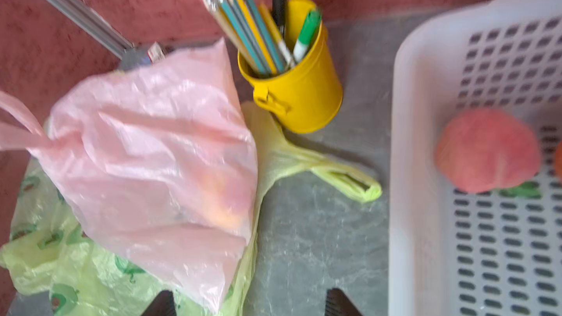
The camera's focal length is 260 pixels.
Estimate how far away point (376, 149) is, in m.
0.300
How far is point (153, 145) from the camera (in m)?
0.287
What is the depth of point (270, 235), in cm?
32.7
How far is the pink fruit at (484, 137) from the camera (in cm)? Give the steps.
Real span ≈ 6.0 cm
Opposite edges: (480, 109), (492, 188)
Span in pixels = √((492 - 480)² + (188 - 109)²) = 80 px
Depth = focal length · real span / span in pixels = 260 · 6.0 / 80 = 19.5 cm
